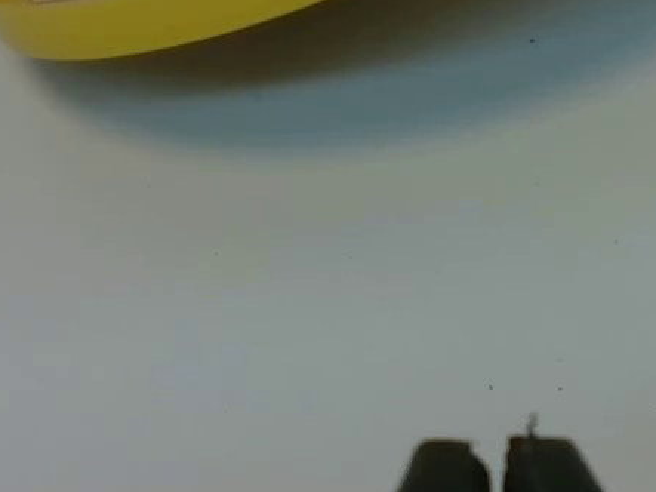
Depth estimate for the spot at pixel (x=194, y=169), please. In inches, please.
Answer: 15.2 in
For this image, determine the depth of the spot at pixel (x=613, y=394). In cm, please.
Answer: 29.4 cm
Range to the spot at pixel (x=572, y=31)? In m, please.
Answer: 0.393 m
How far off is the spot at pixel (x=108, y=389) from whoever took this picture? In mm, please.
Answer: 330 mm
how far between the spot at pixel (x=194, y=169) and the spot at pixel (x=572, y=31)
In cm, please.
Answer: 11.9 cm
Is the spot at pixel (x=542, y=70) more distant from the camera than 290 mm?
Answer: yes
